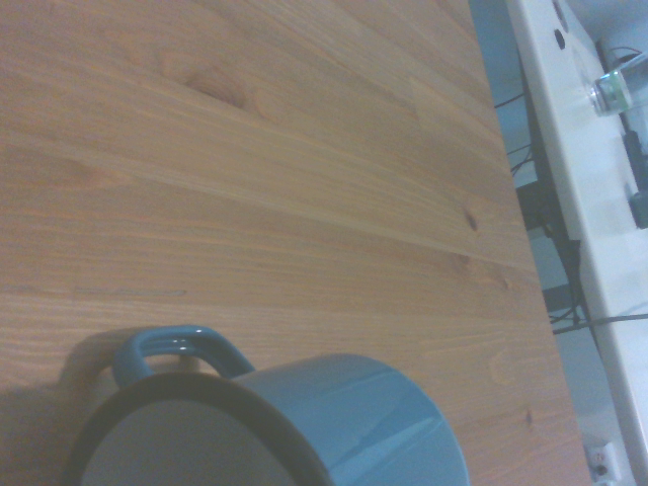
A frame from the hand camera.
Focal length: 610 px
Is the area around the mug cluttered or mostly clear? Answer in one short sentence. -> It is mostly clear.
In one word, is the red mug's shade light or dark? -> Blue
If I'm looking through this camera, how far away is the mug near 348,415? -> About 0.146 m
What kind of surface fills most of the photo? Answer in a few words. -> A brown wooden tabletop
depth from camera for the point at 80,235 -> About 0.193 m
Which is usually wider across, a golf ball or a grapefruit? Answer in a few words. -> A grapefruit is wider
